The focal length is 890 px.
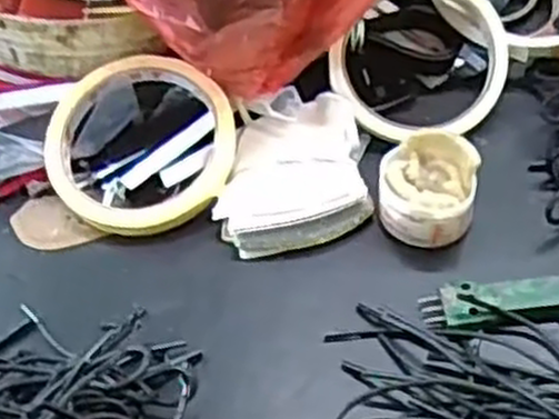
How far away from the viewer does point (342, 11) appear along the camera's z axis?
44.7 cm

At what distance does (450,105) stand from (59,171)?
0.686 feet

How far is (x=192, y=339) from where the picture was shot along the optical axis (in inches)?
15.23

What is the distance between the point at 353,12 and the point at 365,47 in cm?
5.3

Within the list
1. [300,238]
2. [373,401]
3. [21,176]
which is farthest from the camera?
[21,176]

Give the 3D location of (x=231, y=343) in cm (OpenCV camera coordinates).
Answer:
(-2.1, 5.9, 38.7)

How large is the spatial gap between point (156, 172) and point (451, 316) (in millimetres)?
161

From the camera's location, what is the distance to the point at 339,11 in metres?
0.447

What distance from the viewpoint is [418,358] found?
0.376 m

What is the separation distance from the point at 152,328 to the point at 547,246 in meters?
0.189

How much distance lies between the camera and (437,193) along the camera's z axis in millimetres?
402

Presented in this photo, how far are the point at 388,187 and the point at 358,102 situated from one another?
0.218 feet

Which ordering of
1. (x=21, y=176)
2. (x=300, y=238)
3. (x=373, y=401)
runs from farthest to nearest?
(x=21, y=176) > (x=300, y=238) > (x=373, y=401)

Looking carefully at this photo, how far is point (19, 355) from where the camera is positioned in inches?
14.96

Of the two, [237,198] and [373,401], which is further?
[237,198]

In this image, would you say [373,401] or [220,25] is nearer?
[373,401]

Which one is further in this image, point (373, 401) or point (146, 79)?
point (146, 79)

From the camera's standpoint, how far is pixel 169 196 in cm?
43.8

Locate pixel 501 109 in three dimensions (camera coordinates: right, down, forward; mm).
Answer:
(118, -53, 476)

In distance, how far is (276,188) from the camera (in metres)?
0.433

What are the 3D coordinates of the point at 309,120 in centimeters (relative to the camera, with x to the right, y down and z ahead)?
(1.5, -4.5, 45.7)

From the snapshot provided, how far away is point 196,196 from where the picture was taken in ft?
1.428

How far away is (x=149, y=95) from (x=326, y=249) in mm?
125
